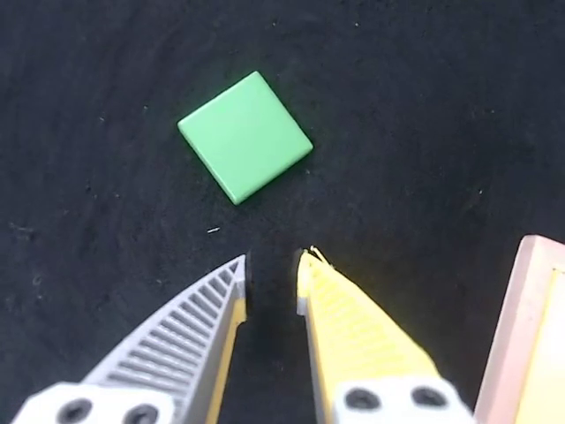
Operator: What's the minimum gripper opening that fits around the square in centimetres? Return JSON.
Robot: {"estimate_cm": 4}
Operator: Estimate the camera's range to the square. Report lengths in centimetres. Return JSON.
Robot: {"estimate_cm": 14}
